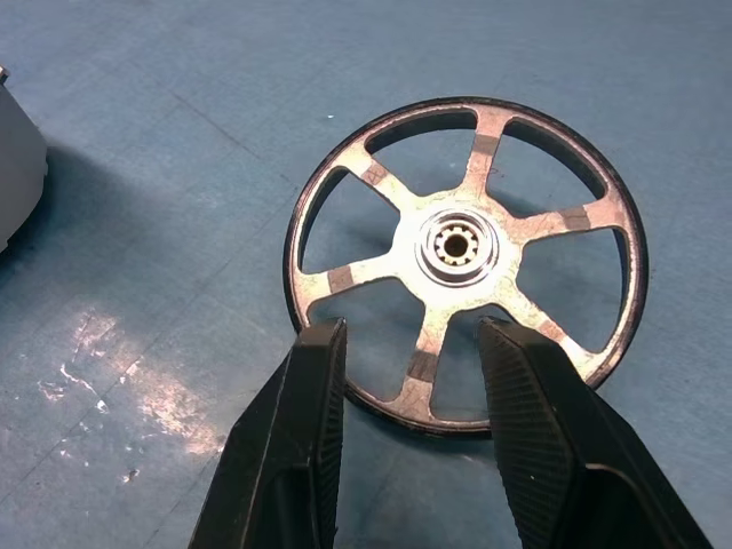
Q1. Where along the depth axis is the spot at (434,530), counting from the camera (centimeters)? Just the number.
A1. 11.3

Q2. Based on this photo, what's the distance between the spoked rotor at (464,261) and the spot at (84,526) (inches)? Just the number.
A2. 4.7

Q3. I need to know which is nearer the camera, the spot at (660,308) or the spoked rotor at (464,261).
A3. spoked rotor at (464,261)

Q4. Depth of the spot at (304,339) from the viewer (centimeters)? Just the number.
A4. 8.8

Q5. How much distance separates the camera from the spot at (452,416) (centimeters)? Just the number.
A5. 12.7

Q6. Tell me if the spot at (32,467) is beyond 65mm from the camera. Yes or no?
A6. Yes

